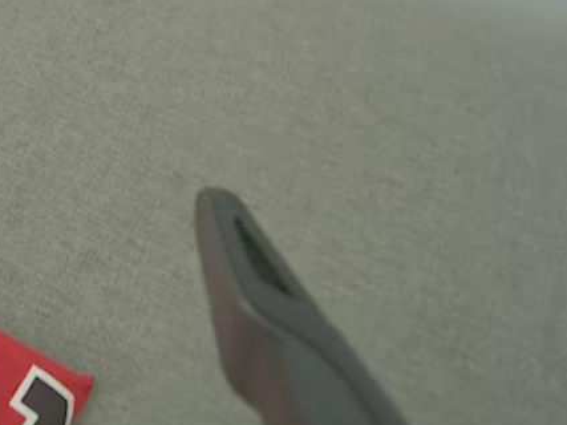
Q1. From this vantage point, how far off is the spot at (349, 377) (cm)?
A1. 8.1

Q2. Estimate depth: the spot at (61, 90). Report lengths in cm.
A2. 27.8

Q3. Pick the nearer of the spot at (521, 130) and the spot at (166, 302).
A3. spot at (166, 302)

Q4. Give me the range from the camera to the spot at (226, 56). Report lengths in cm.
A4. 32.0

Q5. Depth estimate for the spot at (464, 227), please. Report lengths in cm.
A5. 31.0

